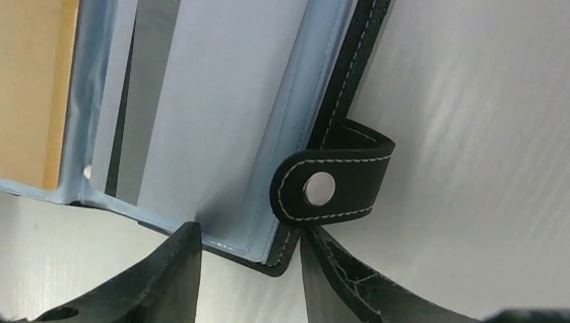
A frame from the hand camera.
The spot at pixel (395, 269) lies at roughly 15cm from the camera.
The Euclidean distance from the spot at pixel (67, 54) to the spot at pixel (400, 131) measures 10cm.
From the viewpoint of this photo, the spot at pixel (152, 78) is 13cm away.
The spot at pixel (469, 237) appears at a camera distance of 14cm.
